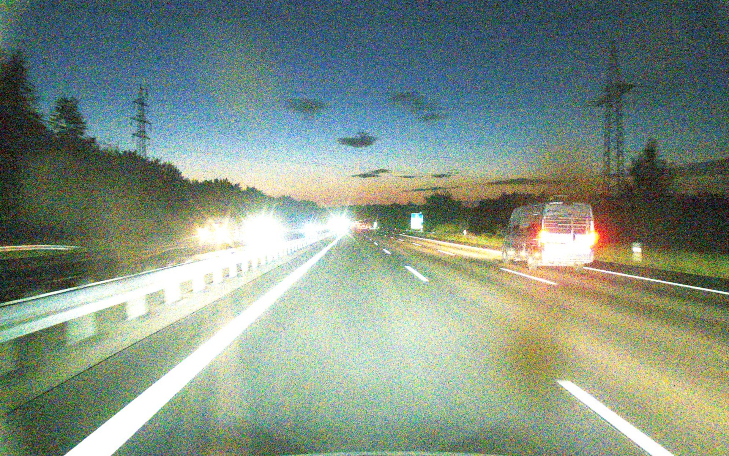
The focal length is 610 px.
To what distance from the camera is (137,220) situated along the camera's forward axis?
76.7 m

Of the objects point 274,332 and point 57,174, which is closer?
point 274,332

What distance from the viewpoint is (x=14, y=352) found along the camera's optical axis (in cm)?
751

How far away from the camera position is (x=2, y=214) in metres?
45.7

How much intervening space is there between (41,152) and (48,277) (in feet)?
145

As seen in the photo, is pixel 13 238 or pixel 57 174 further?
pixel 57 174

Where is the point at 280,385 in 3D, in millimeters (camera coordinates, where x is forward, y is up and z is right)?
(5879, -1475, -866)

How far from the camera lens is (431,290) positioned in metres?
15.1

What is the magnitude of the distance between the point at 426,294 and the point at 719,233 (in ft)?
154

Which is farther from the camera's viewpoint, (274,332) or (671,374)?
(274,332)

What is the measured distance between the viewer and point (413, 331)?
360 inches

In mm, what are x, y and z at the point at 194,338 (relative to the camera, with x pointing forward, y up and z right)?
(8266, -1468, -2371)

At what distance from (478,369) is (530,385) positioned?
2.49ft

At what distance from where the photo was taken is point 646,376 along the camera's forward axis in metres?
6.51

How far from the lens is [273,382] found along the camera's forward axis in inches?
239

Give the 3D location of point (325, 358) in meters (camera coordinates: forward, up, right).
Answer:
(7.13, -1.49, -0.52)

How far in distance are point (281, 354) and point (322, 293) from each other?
658 centimetres

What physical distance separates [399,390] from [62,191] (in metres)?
57.5

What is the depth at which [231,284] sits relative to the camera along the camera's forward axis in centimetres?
1579

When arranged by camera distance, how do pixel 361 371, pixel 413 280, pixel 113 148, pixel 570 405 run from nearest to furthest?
pixel 570 405 → pixel 361 371 → pixel 413 280 → pixel 113 148

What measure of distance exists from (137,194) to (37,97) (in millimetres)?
26625

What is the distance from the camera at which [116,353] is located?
7.30 meters

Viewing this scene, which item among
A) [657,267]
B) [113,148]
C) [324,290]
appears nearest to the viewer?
[324,290]
